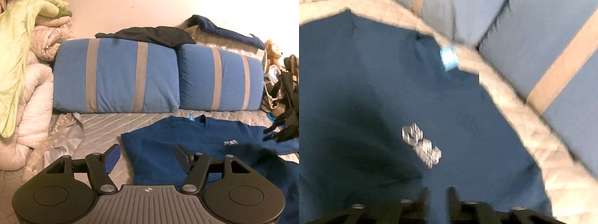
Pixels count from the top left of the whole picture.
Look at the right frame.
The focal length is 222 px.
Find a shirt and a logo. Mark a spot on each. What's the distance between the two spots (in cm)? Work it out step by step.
Shirt: pixel (323, 110), depth: about 26.0 cm
Logo: pixel (422, 145), depth: about 28.4 cm
Offset across the image: about 13.8 cm
Depth offset = 28.4 - 26.0 = 2.4 cm
Straight-line distance = sqrt(offset across the image^2 + depth offset^2) = sqrt(13.8^2 + 2.4^2) = 14.0 cm
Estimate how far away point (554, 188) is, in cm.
30.5
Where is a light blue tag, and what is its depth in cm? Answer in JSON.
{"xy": [448, 57], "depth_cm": 38.8}
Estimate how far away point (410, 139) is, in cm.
28.4
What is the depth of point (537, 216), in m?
0.078
